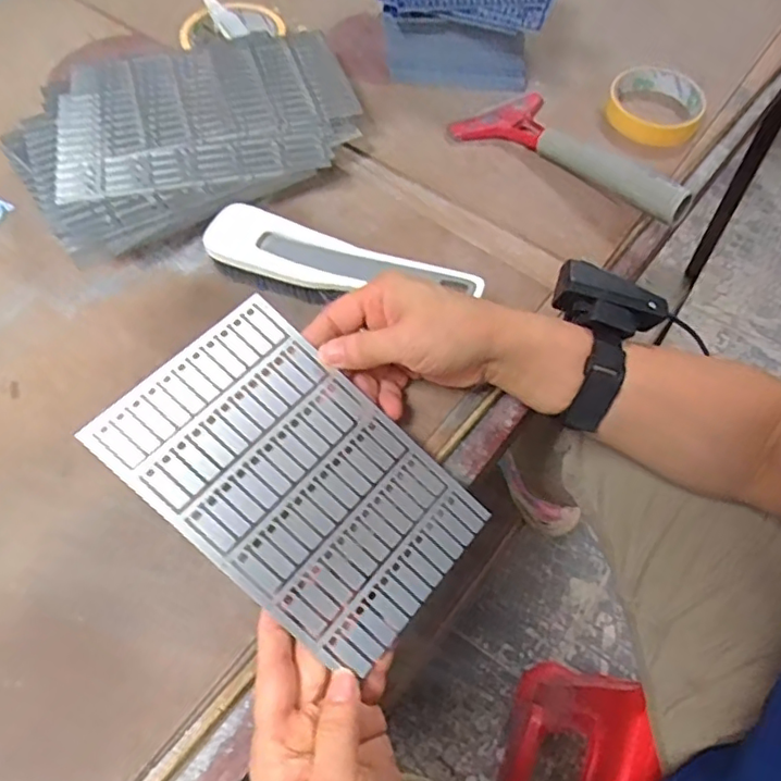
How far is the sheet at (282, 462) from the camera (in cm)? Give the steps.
Edge pixels: (164, 363), (425, 603)
Real size across the line of sight ≈ 19.7 cm
Size in pixels = √((425 - 164)² + (603 - 363)²) = 355 px
Focal length ≈ 620 px
Distance = focal length · real size / size in pixels = 620 · 19.7 / 355 = 34.4 cm
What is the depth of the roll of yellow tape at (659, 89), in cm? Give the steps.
Edge pixels: (604, 105), (706, 105)
Real size across the line of sight ≈ 9.4 cm
Size in pixels = 706 - 604 = 102 px
Distance = focal length · real size / size in pixels = 620 · 9.4 / 102 = 57.1 cm
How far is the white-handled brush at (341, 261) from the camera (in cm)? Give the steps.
Edge pixels: (215, 215), (480, 297)
Real size across the line of sight ≈ 19.6 cm
Size in pixels = √((480 - 215)² + (297 - 215)²) = 277 px
Distance = focal length · real size / size in pixels = 620 · 19.6 / 277 = 43.9 cm
